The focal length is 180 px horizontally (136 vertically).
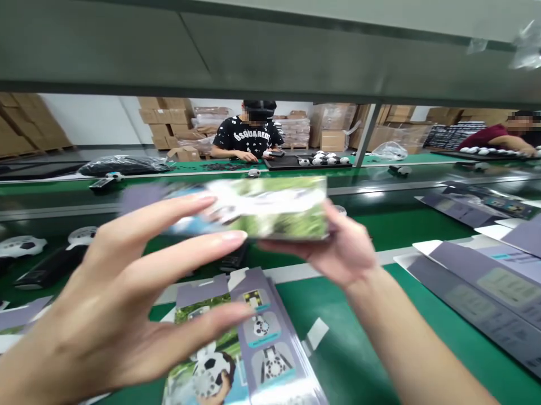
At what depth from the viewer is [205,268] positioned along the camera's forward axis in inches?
14.28

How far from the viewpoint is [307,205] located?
16.2 centimetres

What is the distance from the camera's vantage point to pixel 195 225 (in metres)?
0.195

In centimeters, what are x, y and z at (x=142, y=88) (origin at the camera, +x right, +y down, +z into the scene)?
(-73.3, -86.7, 103.0)

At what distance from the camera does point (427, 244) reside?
328mm

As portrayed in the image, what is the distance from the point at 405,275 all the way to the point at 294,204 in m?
0.375

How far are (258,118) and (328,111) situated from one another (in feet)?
17.089

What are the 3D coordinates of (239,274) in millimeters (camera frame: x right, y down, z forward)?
(-55, 171, 323)

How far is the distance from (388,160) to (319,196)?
1.527 m

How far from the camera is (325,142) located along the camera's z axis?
17.702 feet

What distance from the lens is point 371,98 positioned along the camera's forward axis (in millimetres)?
905

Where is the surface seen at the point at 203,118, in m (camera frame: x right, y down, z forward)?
(-2.097, -3.509, 5.592)

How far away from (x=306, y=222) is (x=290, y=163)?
1.133 metres

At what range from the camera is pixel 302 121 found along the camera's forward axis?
506.6 cm

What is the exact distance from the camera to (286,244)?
0.205m

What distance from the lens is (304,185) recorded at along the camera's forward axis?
165 millimetres
